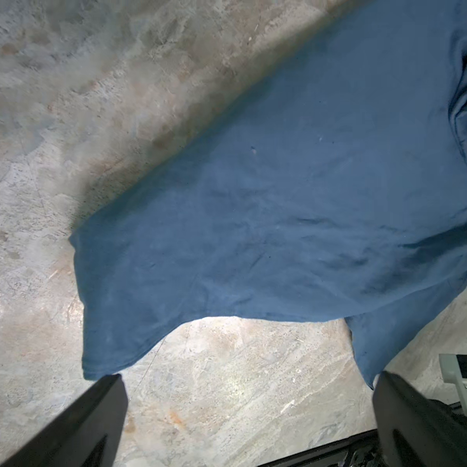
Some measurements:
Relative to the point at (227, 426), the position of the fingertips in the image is higher.
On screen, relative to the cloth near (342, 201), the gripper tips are lower.
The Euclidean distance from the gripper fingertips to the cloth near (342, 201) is 19.6 cm.
